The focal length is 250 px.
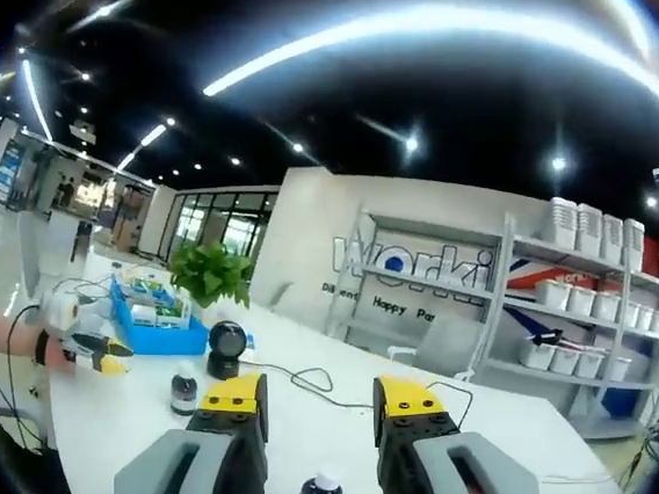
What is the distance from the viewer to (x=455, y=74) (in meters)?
1.567

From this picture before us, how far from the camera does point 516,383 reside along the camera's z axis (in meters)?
1.476

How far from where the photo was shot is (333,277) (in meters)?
3.078

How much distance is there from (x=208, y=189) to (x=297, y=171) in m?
3.565

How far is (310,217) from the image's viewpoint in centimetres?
331.2

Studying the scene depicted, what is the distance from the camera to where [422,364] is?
1616 millimetres

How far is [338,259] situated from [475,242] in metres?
1.681

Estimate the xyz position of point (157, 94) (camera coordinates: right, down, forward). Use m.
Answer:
(-2.560, -2.343, 2.454)

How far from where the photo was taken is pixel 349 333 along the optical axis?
9.021 ft

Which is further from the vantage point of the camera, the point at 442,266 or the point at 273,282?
the point at 273,282

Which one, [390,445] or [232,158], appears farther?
[232,158]

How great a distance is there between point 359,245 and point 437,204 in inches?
43.27

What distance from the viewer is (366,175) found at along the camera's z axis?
10.933 ft

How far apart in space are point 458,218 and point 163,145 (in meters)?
5.645

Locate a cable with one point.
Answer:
[319,380]

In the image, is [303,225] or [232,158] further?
[232,158]

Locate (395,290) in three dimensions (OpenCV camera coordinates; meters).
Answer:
(0.741, 0.487, 2.674)

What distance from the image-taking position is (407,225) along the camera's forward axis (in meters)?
2.546
